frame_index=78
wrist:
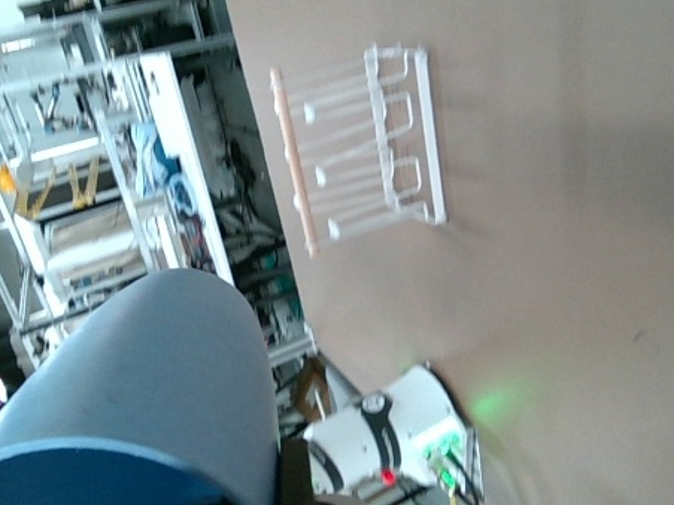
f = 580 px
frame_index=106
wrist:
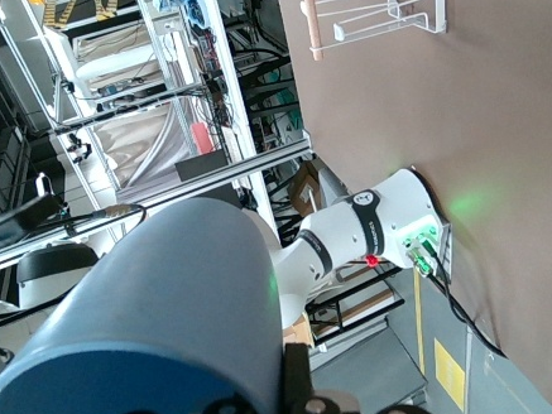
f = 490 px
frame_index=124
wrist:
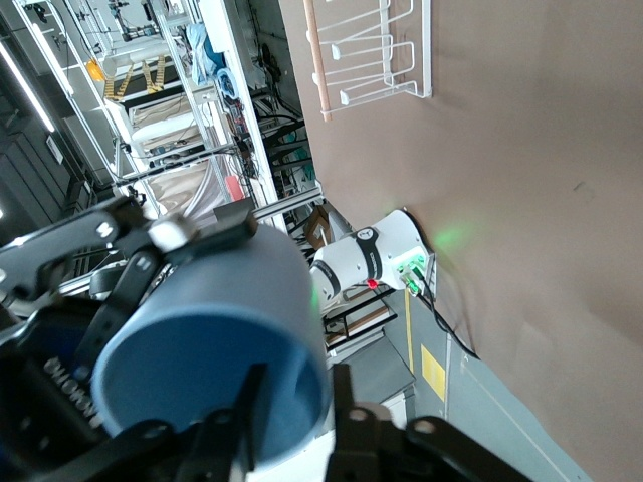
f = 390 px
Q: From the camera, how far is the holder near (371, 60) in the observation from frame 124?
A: 0.826 m
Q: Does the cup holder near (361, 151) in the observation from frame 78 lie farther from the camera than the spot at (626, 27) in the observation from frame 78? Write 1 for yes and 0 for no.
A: 1
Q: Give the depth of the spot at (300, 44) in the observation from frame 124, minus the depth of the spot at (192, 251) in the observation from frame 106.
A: 1.009 m
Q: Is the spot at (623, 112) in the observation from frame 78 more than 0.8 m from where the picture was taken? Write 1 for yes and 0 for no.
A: 0
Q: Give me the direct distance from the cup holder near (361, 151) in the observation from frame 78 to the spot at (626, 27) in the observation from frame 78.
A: 0.532 m
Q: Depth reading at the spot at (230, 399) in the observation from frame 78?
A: 0.139 m
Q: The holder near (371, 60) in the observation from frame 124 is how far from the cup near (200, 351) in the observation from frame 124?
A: 0.792 m
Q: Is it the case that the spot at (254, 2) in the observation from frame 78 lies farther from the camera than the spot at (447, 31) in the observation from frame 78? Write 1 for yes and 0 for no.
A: 1
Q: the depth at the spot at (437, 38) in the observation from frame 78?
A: 0.696 m
